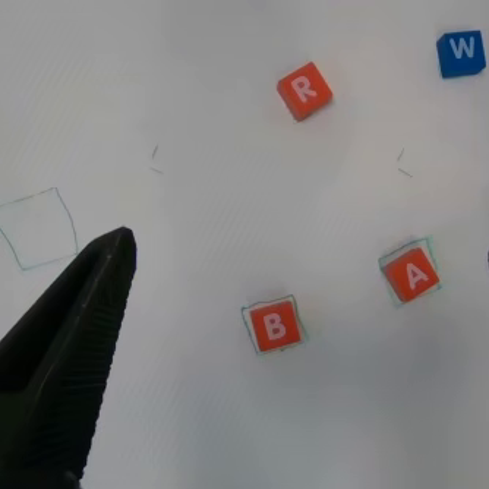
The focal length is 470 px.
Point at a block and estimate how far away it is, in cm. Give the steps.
Location: (305, 92)
Edges: (286, 103), (323, 79)
Size in pixels = sqrt((323 - 286)**2 + (103 - 79)**2) = 44 px
Real size ~ 3.2 cm
Distance from the camera = focal length * real size / size in pixels = 470 * 3.2 / 44 = 34.2 cm
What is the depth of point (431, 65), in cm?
36.6
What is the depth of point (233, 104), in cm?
34.7
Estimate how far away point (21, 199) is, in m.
0.330
